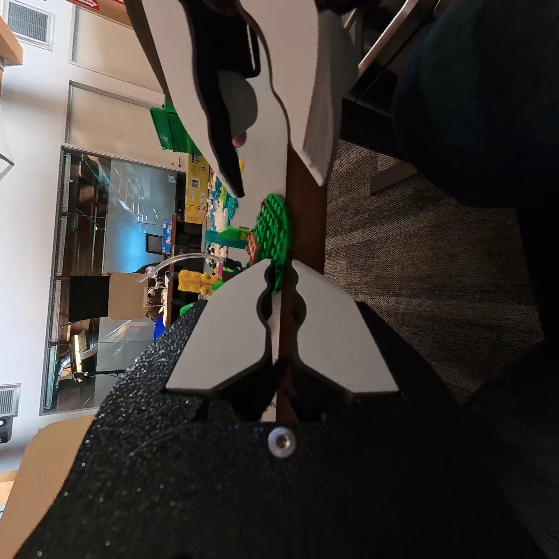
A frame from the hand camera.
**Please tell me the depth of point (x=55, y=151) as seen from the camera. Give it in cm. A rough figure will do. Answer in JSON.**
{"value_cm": 328}

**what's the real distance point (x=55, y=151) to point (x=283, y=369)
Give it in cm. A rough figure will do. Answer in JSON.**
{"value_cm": 480}

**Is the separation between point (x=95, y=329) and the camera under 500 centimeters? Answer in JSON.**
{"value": true}

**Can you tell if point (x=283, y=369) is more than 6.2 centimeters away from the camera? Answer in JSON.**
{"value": true}

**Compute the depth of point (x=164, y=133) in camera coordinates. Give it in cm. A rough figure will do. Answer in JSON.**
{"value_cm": 53}

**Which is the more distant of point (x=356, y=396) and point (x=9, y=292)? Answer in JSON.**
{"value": "point (x=9, y=292)"}

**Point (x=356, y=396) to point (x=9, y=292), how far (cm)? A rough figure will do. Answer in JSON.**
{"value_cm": 464}

